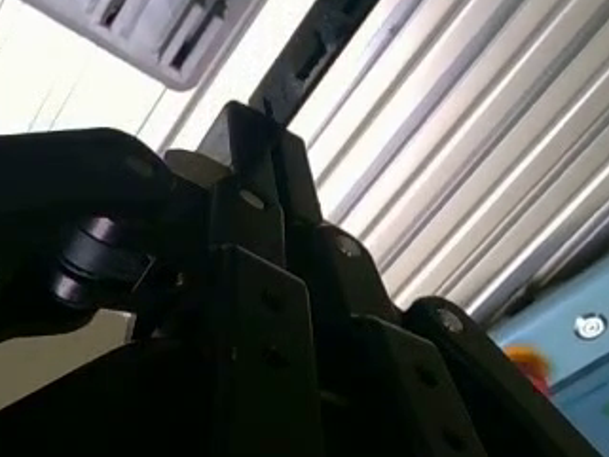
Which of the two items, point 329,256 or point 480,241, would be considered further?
point 480,241

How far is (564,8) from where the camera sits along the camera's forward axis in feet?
1.176

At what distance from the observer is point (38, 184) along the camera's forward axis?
9.3 cm

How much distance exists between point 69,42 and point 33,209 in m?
0.281

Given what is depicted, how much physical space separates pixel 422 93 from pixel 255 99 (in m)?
0.225

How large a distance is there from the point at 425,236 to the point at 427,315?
306 millimetres

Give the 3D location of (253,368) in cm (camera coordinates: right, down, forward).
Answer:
(-0.5, 1.4, 7.8)

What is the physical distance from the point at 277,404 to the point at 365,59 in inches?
12.05

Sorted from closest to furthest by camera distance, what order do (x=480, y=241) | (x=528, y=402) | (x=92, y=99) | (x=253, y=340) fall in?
(x=253, y=340), (x=528, y=402), (x=92, y=99), (x=480, y=241)

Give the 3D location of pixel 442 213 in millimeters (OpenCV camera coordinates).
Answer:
(73, -9, 412)

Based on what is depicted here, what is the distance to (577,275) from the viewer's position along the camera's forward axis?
0.415 m

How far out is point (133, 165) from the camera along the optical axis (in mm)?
107

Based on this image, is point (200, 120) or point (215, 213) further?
point (200, 120)

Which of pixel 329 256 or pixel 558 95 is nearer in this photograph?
pixel 329 256

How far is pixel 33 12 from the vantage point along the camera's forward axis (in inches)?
13.19

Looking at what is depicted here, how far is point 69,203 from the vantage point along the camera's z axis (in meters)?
0.094

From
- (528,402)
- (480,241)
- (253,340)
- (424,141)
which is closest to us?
(253,340)

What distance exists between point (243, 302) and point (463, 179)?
1.083ft

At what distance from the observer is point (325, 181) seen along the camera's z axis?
39.7 cm

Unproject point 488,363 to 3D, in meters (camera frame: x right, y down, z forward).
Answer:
(0.026, 0.019, 0.111)

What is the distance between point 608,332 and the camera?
1.375 ft

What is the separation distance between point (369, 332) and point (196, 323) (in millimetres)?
23

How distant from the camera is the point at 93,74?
35.5 centimetres
